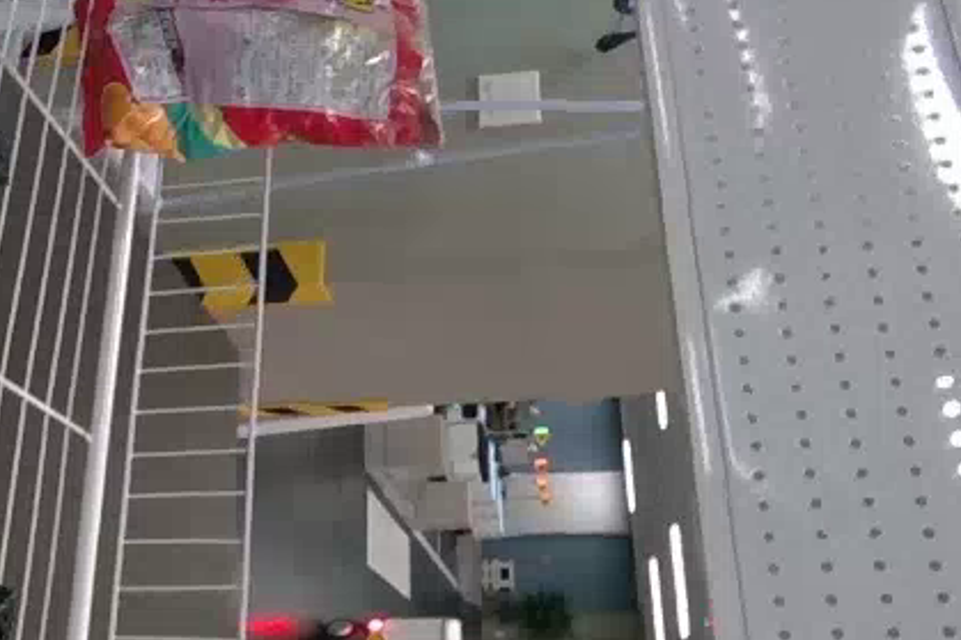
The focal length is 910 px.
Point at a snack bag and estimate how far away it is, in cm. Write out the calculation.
Pixel: (216, 49)
Edges: (83, 54), (426, 35)
Span in the image = sqrt((426 - 83)^2 + (54 - 35)^2) = 344 px
True span ≈ 21.2 cm
Distance from the camera = focal length * true span / span in the image = 910 * 21.2 / 344 = 56.1 cm
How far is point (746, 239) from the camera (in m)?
0.52
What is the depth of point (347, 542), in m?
5.75
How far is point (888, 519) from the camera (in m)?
0.45
